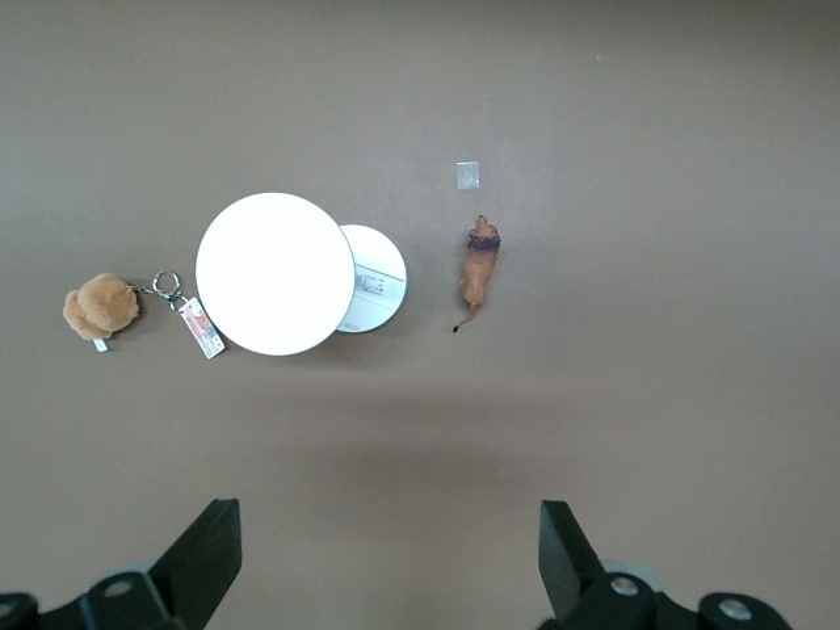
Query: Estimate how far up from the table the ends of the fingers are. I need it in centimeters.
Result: About 43.0 cm.
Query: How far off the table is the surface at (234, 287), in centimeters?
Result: About 22.3 cm.
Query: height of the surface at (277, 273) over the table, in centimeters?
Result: About 22.3 cm.
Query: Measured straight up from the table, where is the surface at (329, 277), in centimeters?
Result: About 22.4 cm.
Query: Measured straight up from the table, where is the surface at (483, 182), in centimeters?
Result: About 0.0 cm.
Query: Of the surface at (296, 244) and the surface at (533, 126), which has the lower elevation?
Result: The surface at (533, 126).
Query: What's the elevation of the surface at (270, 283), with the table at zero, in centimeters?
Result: About 22.3 cm.
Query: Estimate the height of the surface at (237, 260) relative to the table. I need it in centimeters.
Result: About 22.3 cm.
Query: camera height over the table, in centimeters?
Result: About 58.8 cm.
